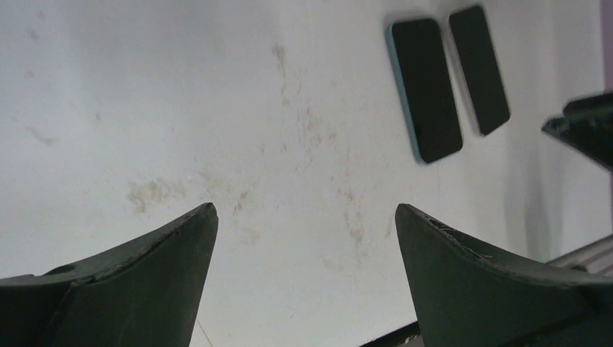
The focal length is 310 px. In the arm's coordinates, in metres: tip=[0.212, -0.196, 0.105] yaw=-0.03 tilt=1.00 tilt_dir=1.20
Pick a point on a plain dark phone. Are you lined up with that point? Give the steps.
Plain dark phone: at (467, 21)
Where the gripper would land, going straight down: (244, 201)
Offset right in the image ≈ 0.252 m
Offset up in the image ≈ 0.200 m
Image right, in the arm's axes = (cos(yaw), sin(yaw)) = (cos(-0.03), sin(-0.03)) = (1.000, -0.030)
Image up, in the arm's axes = (-sin(yaw), cos(yaw)) = (0.030, 1.000)
Move = offset right · image right + offset up · image up = 0.252 · (1.000, -0.030) + 0.200 · (0.030, 1.000) = (0.258, 0.192) m
Target = tip + move = (0.212, -0.196) + (0.258, 0.192) = (0.470, -0.004) m
Length of the move = √(0.258² + 0.192²) = 0.322 m
Lined up (within 0.02 m)? 0.322 ≥ 0.02, so no
